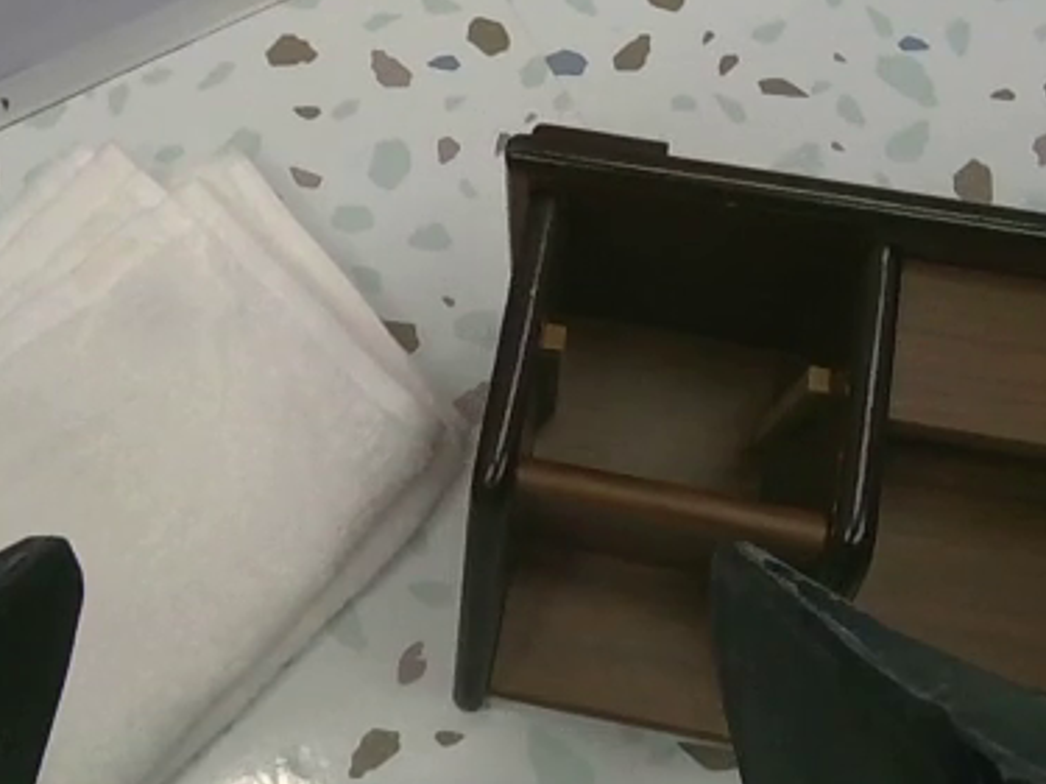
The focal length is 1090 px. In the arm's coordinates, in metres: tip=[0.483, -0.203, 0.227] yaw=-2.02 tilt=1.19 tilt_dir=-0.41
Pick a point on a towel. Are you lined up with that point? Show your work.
Towel: at (149, 380)
Where the gripper would land if lowered vertically: (462, 664)
Error right in the picture ~ -0.102 m
Error up in the picture ~ 0.093 m
Picture right, in the arm's axes = (cos(yaw), sin(yaw)) = (cos(-2.02), sin(-2.02)) = (-0.434, -0.901)
Picture up, in the arm's axes = (-sin(yaw), cos(yaw)) = (0.901, -0.434)
Move = error right * picture right + error up * picture up = -0.102 * (-0.434, -0.901) + 0.093 * (0.901, -0.434) = (0.128, 0.052) m
Target = tip + move = (0.483, -0.203) + (0.128, 0.052) = (0.611, -0.151) m
Distance to move = sqrt(0.128**2 + 0.052**2) = 0.138 m
Lined up (within 0.02 m)? 0.138 >= 0.02, so no
